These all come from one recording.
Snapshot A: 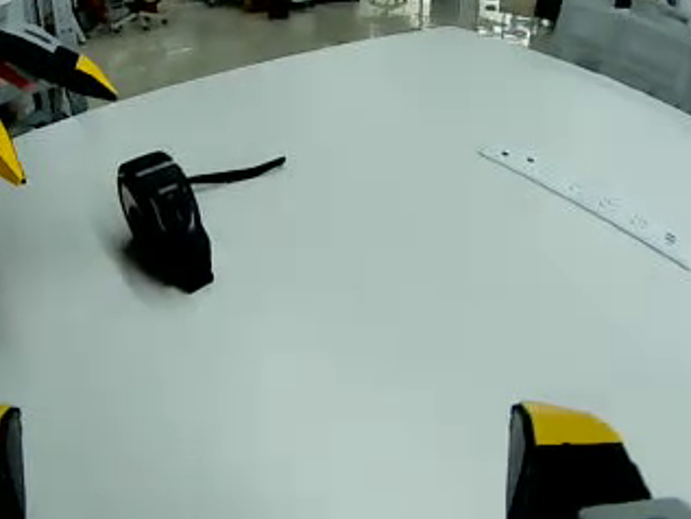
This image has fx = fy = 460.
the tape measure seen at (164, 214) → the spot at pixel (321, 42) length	349 centimetres
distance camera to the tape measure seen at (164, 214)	31 centimetres
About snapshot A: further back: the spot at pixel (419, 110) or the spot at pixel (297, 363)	the spot at pixel (419, 110)
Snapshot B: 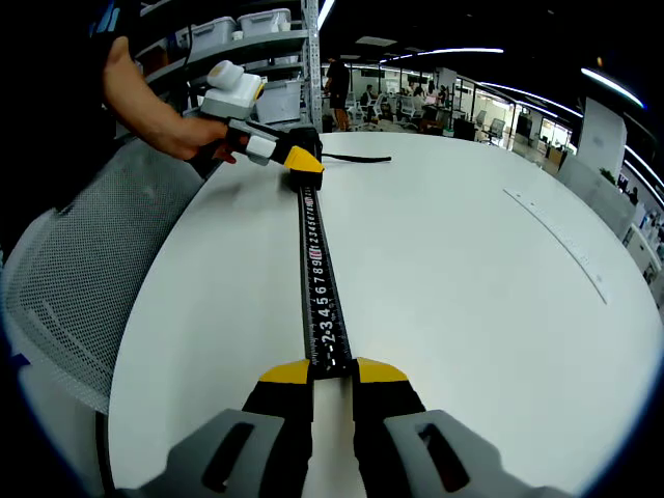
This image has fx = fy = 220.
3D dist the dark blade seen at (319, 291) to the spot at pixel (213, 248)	14 centimetres
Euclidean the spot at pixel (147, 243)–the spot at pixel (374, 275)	32 centimetres
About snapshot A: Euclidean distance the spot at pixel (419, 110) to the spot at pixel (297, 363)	45 centimetres
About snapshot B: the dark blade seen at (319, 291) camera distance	16 centimetres
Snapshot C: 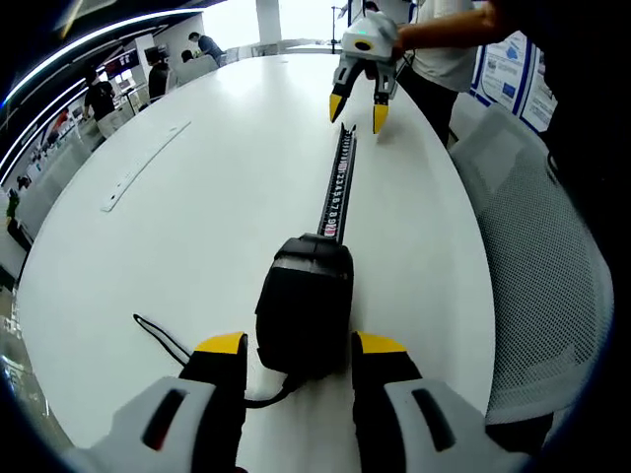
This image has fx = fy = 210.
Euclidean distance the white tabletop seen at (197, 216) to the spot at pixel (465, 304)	31 centimetres
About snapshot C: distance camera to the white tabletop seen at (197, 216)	22 centimetres
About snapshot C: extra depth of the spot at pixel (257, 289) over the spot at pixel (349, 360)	3 centimetres
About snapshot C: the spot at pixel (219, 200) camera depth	23 centimetres
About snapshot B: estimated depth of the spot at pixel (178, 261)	20 centimetres
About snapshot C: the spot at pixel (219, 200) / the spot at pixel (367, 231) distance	17 centimetres
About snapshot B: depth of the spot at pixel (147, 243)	24 centimetres
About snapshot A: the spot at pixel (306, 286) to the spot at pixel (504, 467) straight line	20 centimetres
